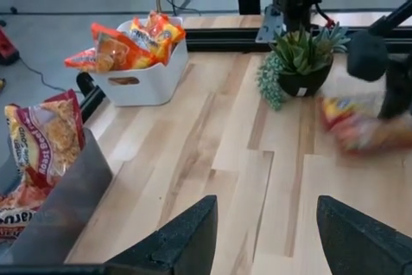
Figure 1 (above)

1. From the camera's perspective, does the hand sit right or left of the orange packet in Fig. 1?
right
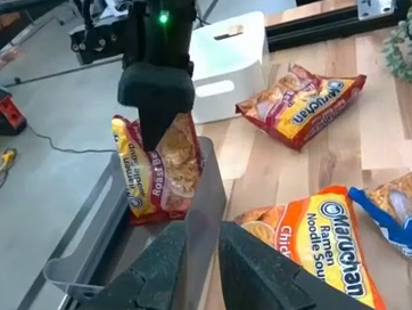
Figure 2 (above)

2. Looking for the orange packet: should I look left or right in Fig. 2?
right
